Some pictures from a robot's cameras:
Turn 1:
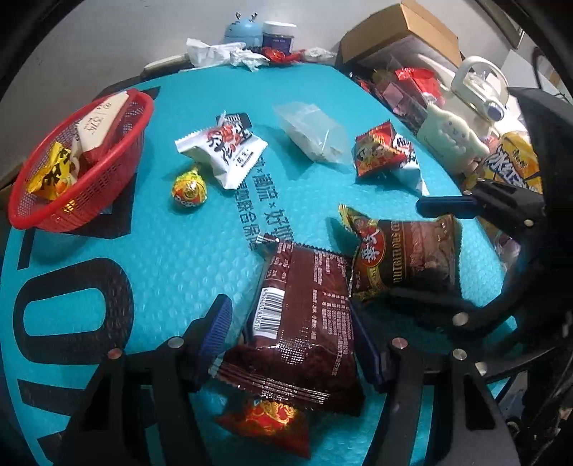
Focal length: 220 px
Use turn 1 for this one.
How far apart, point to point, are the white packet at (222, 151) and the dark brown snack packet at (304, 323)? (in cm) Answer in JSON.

{"answer_cm": 13.9}

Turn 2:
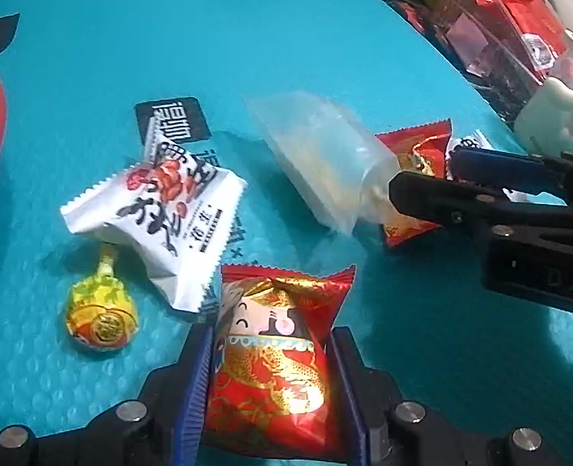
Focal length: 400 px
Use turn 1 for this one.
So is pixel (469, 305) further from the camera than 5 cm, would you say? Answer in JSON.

{"answer": true}

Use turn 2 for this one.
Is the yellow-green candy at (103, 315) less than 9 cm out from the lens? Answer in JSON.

{"answer": false}

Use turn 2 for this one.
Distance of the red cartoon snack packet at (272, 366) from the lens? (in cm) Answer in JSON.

{"answer_cm": 9.9}

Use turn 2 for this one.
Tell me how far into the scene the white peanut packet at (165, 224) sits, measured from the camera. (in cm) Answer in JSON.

{"answer_cm": 14.5}

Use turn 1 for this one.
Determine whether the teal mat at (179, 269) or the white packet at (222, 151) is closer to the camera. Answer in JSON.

{"answer": "teal mat"}

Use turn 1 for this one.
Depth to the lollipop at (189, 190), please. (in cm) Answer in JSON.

{"answer_cm": 14.3}

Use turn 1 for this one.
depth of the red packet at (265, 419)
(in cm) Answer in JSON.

{"answer_cm": 7.6}

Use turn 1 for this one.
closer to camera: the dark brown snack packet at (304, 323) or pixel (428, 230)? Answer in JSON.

{"answer": "dark brown snack packet at (304, 323)"}

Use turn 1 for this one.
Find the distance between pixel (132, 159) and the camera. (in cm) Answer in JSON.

{"answer_cm": 13.7}

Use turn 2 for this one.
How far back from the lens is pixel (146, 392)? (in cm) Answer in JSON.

{"answer_cm": 8.5}

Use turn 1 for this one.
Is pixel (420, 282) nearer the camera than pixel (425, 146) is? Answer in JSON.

{"answer": true}

